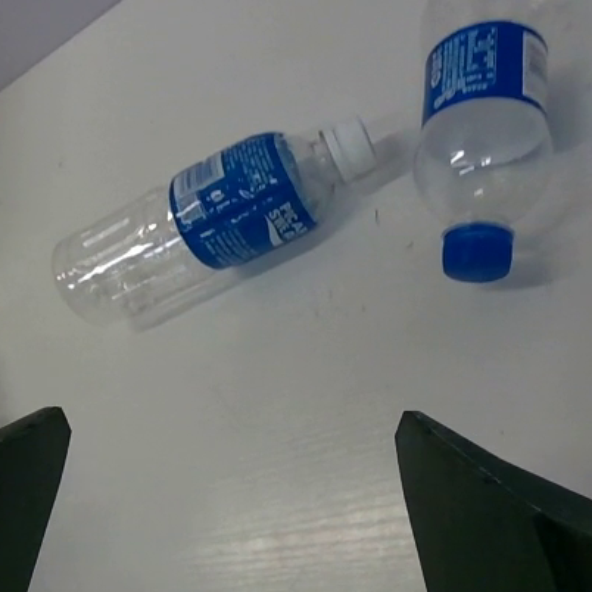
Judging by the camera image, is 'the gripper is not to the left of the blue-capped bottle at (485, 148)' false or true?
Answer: False
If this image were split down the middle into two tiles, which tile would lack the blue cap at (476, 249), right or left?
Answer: Left
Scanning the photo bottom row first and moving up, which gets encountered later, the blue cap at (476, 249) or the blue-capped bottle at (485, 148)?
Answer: The blue-capped bottle
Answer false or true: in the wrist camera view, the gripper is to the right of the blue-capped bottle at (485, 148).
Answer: False
